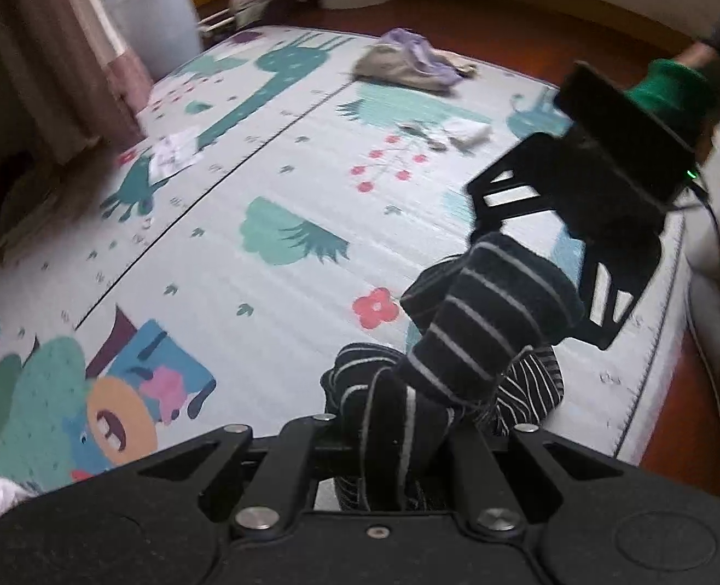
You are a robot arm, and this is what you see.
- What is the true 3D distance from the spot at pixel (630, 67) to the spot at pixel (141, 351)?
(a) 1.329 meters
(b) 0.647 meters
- a
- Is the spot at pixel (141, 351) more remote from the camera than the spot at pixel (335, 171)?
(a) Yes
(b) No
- b
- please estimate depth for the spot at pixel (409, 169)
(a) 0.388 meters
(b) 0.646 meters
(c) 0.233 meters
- b
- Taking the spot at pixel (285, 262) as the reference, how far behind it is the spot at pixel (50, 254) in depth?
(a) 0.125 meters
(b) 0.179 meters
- a
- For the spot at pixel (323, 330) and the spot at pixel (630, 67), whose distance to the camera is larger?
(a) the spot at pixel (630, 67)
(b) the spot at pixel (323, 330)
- a
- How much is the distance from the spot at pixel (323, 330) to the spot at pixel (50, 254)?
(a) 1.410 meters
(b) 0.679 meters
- b
